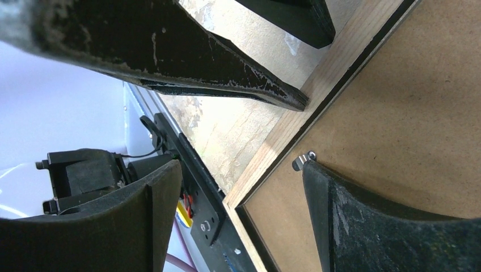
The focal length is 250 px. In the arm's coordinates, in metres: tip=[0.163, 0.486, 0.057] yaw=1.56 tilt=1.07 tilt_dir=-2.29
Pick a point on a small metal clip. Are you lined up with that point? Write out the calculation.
Small metal clip: at (309, 156)
Going straight down, the gripper lands at: (278, 155)
Gap right in the image ~ 0.022 m
Gap up in the image ~ 0.005 m
Image right, in the arm's axes = (cos(yaw), sin(yaw)) = (cos(1.56), sin(1.56)) = (0.011, 1.000)
Image up, in the arm's axes = (-sin(yaw), cos(yaw)) = (-1.000, 0.011)
Move = gap right * image right + gap up * image up = 0.022 * (0.011, 1.000) + 0.005 * (-1.000, 0.011) = (-0.005, 0.022) m
Target = tip + move = (0.163, 0.486) + (-0.005, 0.022) = (0.158, 0.508) m
Distance to move = sqrt((-0.005)**2 + 0.022**2) = 0.023 m
Lined up (within 0.02 m)? 0.023 >= 0.02, so no
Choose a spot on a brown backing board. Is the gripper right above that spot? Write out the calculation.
Brown backing board: at (395, 135)
Going straight down, the gripper lands at: (278, 155)
Gap right in the image ~ 0.068 m
Gap up in the image ~ 0.028 m
Image right, in the arm's axes = (cos(yaw), sin(yaw)) = (cos(1.56), sin(1.56)) = (0.011, 1.000)
Image up, in the arm's axes = (-sin(yaw), cos(yaw)) = (-1.000, 0.011)
Move = gap right * image right + gap up * image up = 0.068 * (0.011, 1.000) + 0.028 * (-1.000, 0.011) = (-0.027, 0.068) m
Target = tip + move = (0.163, 0.486) + (-0.027, 0.068) = (0.136, 0.554) m
Distance to move = sqrt((-0.027)**2 + 0.068**2) = 0.073 m
Lined up (within 0.02 m)? 0.073 >= 0.02, so no
